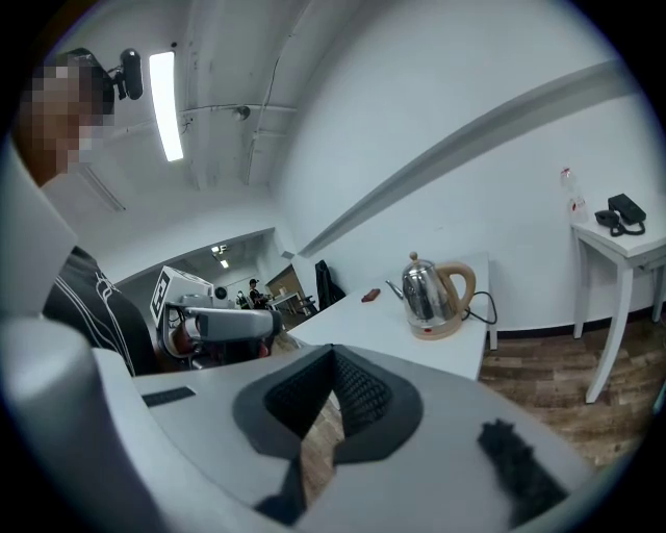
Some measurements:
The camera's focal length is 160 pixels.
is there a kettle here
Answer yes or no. Yes
